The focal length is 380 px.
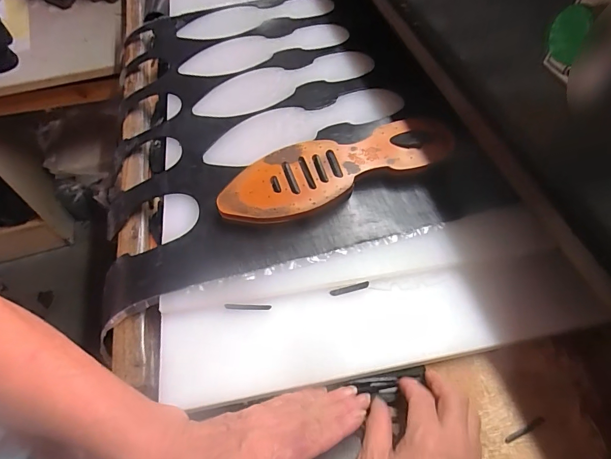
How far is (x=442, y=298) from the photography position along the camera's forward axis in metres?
0.397

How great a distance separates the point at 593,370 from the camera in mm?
358

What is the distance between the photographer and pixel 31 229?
4.824 feet

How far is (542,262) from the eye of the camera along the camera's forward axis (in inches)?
15.83

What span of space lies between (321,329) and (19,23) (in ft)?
4.638

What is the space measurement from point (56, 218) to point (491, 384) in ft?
5.460

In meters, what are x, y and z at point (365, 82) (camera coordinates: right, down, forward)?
(0.092, -0.224, 0.583)

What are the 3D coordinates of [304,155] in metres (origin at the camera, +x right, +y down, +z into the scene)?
(-0.001, -0.091, 0.464)

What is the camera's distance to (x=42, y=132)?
63.99 inches

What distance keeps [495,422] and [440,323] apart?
9.9 centimetres

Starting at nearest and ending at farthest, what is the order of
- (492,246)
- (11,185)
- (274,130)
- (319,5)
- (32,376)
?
(32,376) → (492,246) → (274,130) → (319,5) → (11,185)

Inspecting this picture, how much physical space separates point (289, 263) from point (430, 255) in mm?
152

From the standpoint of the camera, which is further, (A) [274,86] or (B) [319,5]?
(B) [319,5]

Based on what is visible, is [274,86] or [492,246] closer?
[492,246]

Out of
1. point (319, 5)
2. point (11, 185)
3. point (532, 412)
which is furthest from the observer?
point (11, 185)

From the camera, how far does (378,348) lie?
0.391 m

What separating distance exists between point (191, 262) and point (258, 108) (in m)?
0.256

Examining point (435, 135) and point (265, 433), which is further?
point (435, 135)

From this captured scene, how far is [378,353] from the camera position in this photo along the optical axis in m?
0.390

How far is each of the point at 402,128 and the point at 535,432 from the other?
0.352 metres

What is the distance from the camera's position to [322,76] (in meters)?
0.589

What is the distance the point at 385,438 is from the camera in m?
0.307

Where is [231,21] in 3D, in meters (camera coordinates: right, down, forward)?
(-0.133, -0.374, 0.689)
